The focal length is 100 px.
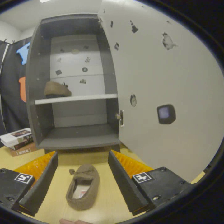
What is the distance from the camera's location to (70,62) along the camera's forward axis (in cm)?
54.7

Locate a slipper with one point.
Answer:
(82,190)

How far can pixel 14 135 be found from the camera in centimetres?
36.1

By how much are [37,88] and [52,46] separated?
473mm

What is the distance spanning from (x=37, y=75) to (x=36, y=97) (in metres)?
0.13

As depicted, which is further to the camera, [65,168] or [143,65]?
[65,168]

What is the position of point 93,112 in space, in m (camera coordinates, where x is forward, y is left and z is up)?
(0.610, 0.115, -0.003)

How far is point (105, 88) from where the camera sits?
0.60m

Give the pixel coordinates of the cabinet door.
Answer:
[159, 84]

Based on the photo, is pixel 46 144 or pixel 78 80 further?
pixel 78 80

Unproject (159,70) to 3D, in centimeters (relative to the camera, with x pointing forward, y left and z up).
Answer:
(16.8, -10.4, 9.0)

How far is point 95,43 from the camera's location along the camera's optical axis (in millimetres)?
576

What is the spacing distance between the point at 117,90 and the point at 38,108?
1.147 feet

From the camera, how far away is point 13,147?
1.005 ft

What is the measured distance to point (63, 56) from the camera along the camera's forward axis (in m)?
0.53

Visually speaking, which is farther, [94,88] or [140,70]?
[94,88]

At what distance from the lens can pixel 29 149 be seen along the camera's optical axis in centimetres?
39.0

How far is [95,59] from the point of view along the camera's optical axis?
59.3 cm

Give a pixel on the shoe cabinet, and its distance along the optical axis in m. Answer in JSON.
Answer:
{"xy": [74, 93], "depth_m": 0.579}

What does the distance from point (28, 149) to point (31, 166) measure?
518 millimetres
